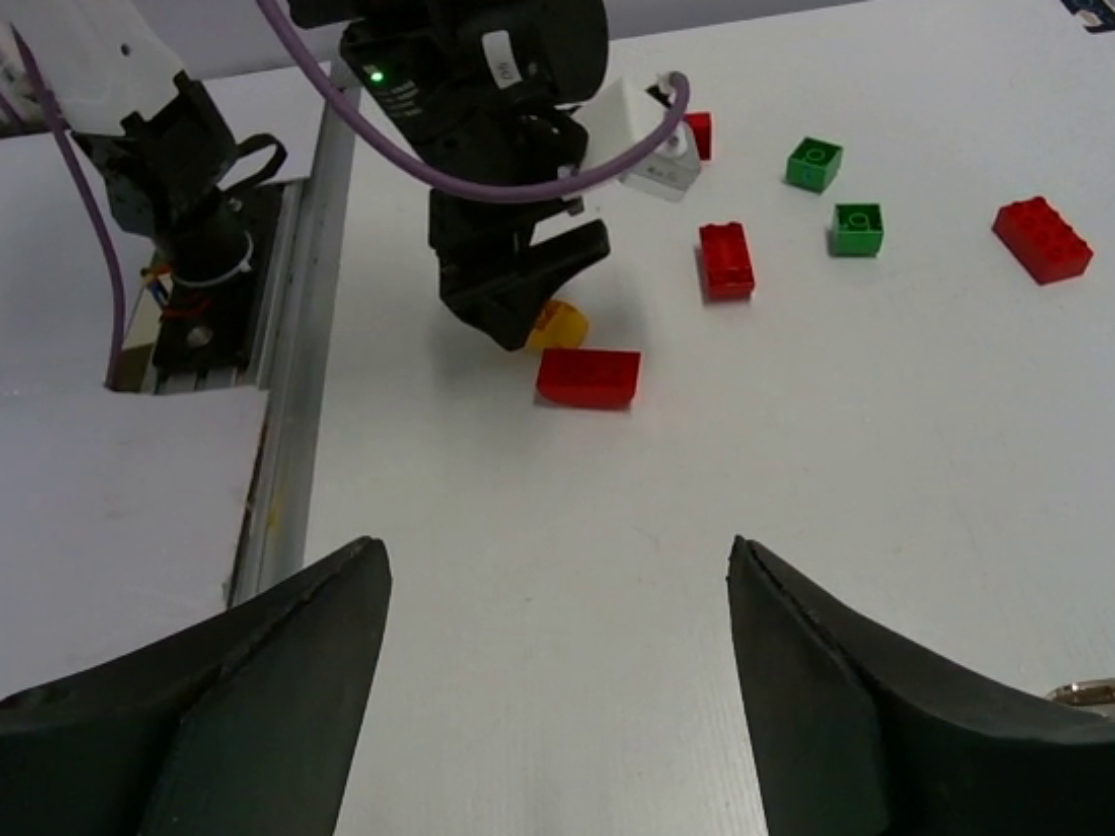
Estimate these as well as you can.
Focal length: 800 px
- the green lego at (858, 222)–the red lego at (1043, 242) distance: 4.8 inches
- the red lego at (1043, 242) major axis length: 2.7 inches
- true width of the red lego at (1043, 242): 1.5 inches
